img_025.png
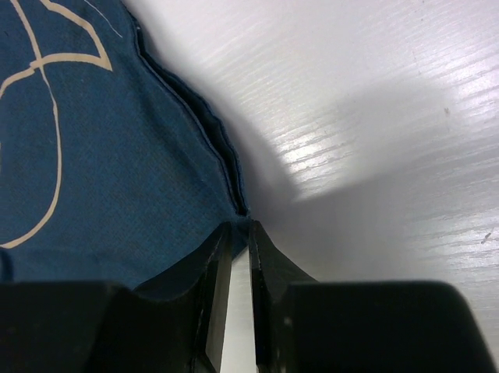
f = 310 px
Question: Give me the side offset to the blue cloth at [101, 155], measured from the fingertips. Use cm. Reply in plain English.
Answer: It's 8.2 cm left.

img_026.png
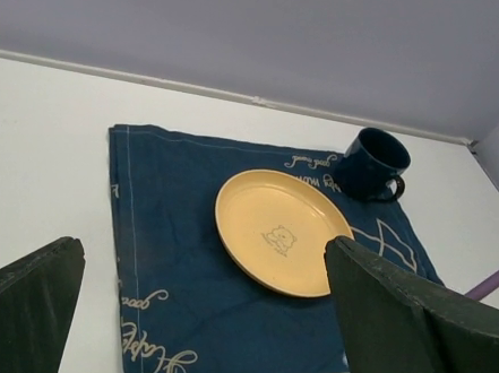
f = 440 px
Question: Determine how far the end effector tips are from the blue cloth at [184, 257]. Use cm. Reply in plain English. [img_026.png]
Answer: Close to 36.7 cm.

